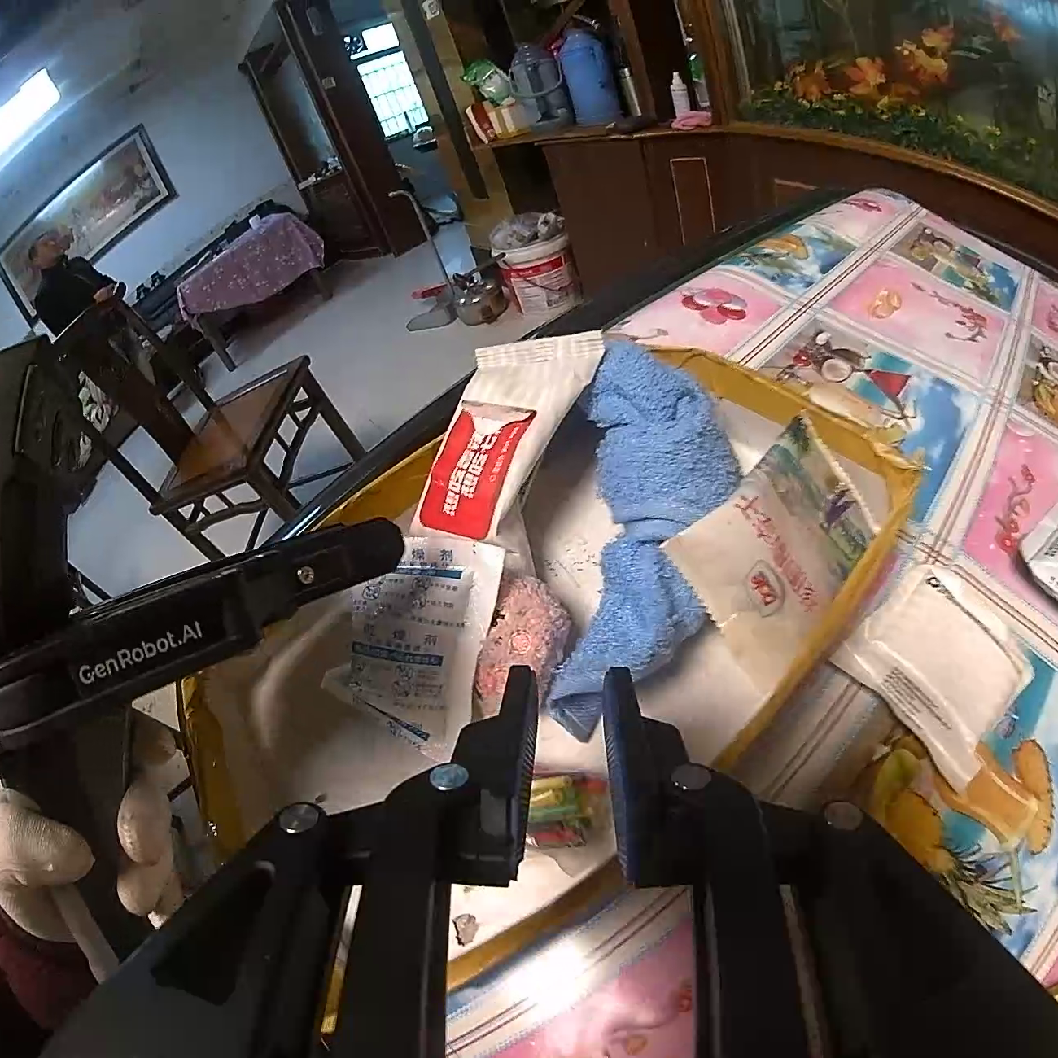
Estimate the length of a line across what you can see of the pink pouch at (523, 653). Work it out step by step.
True span: about 2.8 cm
Edge pixels: (483, 640), (557, 665)
Apparent span = sqrt((557 - 483)^2 + (665 - 640)^2) = 78 px
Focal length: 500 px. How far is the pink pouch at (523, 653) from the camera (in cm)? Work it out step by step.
Depth = focal length * true span / apparent span = 500 * 2.8 / 78 = 17.9 cm
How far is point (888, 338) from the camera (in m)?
0.27
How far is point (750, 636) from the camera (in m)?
0.16
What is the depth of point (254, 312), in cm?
295.8
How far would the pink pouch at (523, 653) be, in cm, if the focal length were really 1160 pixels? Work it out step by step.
Depth = focal length * true span / apparent span = 1160 * 2.8 / 78 = 41.6 cm
